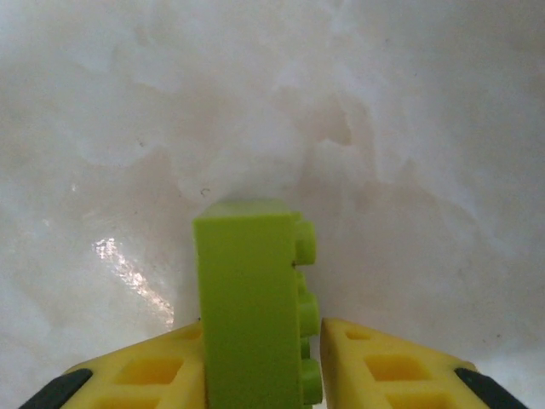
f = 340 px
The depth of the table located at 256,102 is 9 cm.
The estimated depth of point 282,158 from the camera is 9 cm.
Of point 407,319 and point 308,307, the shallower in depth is point 308,307.
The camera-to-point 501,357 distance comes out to 10 cm.
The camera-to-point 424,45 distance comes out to 9 cm.
